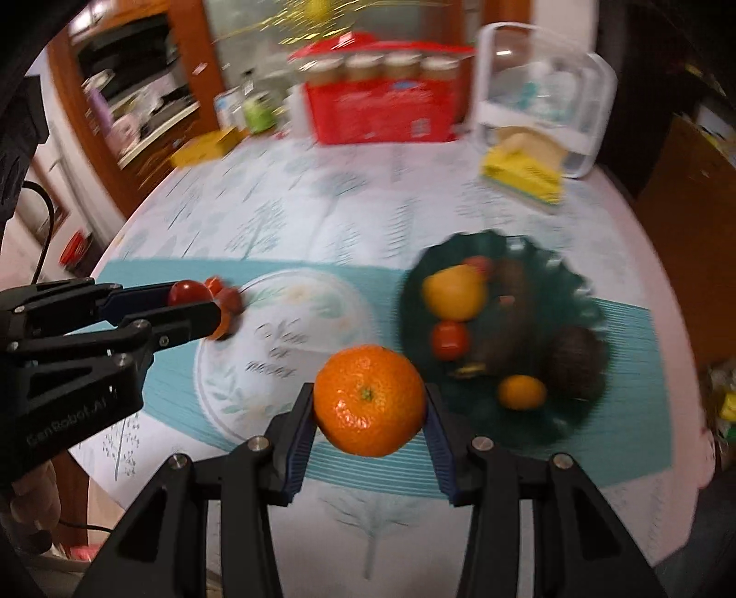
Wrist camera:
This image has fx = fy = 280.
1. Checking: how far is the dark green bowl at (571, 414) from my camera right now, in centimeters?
19.2 cm
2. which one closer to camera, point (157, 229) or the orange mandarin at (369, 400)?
The orange mandarin at (369, 400)
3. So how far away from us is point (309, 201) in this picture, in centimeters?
39.1 cm
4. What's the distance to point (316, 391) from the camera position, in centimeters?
10.4 cm
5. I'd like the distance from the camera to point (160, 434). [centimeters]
22.4 cm
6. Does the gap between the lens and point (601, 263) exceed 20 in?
No
